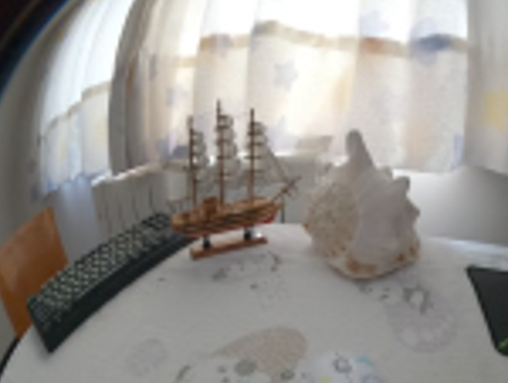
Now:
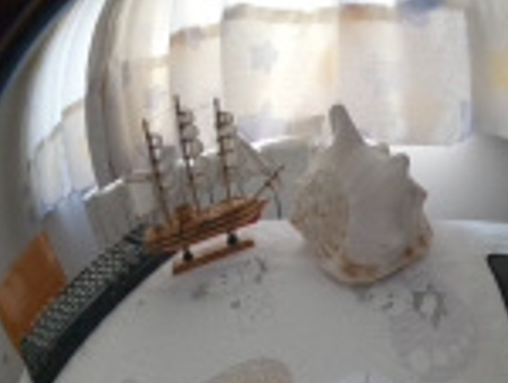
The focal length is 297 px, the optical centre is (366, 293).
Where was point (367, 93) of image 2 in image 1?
[374, 120]
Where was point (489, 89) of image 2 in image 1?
[481, 125]
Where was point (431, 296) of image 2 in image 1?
[419, 292]
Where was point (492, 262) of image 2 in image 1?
[471, 272]
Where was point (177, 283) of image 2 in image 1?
[197, 265]
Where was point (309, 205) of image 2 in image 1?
[323, 211]
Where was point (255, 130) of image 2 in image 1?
[270, 142]
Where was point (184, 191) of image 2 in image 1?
[213, 186]
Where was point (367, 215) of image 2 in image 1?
[372, 223]
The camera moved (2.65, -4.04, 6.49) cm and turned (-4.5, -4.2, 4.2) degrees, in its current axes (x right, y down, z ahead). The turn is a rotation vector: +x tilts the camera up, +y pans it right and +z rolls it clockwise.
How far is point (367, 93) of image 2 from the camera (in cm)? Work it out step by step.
In image 1: (374, 120)
Lens distortion: too large to triangulate
Depth ≈ 46.7 cm
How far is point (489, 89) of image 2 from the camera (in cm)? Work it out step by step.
In image 1: (481, 125)
Lens distortion: too large to triangulate
Depth ≈ 48.6 cm
